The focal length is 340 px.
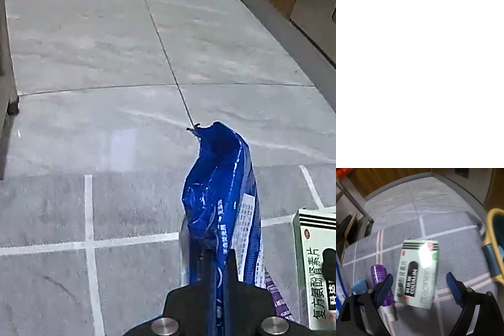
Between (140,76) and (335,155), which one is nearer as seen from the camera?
(335,155)

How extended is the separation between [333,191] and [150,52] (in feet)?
2.46

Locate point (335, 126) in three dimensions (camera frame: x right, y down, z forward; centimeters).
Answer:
(45.9, -12.1, 84.2)

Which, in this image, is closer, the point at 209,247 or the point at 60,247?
the point at 209,247

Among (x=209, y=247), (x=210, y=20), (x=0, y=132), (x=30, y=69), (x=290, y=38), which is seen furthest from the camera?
(x=210, y=20)

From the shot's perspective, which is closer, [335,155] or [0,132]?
[0,132]

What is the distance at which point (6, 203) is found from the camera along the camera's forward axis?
307 mm

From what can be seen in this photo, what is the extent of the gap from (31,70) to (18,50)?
14.2cm

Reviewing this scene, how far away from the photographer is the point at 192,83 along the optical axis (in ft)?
2.87

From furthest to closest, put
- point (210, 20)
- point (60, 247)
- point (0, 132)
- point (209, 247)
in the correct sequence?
1. point (210, 20)
2. point (0, 132)
3. point (60, 247)
4. point (209, 247)

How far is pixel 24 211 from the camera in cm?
30.3

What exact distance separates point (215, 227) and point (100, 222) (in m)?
0.21

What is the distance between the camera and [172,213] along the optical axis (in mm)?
323

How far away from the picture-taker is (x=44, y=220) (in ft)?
0.98

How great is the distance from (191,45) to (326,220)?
2.754 ft

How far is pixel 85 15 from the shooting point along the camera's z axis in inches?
43.31

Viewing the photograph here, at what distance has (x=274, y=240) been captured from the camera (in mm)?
315

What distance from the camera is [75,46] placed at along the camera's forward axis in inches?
37.26

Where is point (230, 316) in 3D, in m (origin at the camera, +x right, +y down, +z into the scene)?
(0.016, 0.040, 0.083)

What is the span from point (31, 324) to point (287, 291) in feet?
0.74

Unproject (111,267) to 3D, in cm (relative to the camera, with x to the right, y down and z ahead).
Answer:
(-5.0, 8.5, 28.0)

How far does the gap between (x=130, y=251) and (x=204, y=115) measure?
1.815ft

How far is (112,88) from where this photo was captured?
2.702ft
